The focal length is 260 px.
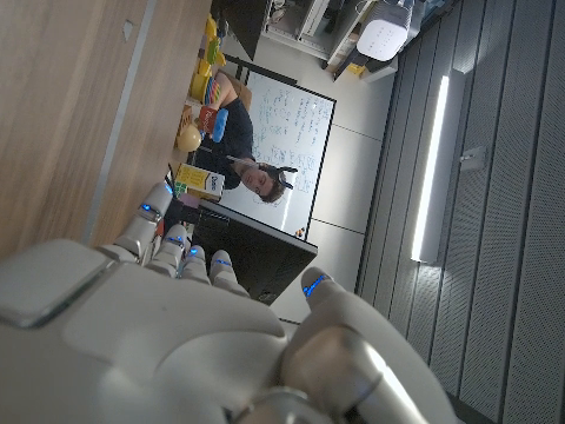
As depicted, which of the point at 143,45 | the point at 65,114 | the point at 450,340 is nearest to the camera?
the point at 65,114

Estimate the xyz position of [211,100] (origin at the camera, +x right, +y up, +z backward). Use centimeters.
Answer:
(-23.2, 32.9, -82.1)

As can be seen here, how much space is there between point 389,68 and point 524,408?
7.466 feet

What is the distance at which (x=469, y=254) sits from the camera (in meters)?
1.597

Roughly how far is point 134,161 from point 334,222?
88.03 inches

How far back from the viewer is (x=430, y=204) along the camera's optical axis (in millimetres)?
1788

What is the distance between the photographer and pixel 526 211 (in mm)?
1397

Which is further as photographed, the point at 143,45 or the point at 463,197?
the point at 463,197

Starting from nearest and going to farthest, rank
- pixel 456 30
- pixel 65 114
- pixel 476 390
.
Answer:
1. pixel 65 114
2. pixel 476 390
3. pixel 456 30

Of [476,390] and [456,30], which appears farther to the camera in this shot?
[456,30]

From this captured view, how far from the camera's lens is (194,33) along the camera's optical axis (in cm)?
46.6

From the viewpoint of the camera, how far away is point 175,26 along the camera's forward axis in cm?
35.5

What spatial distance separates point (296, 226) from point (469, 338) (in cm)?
117.6

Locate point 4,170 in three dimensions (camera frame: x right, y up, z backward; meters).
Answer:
(-0.155, 0.022, -0.128)

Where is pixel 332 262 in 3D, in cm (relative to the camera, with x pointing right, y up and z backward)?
(43.6, -42.0, -241.9)

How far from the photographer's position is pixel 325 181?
2459 millimetres

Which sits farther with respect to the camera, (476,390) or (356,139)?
(356,139)

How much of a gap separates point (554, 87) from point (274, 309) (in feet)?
6.839

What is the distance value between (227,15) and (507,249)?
161.4cm

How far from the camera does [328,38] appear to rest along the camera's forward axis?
249.4 centimetres

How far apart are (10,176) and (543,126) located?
6.369ft

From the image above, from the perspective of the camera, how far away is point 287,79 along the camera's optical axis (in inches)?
84.54

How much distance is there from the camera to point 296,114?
2146mm
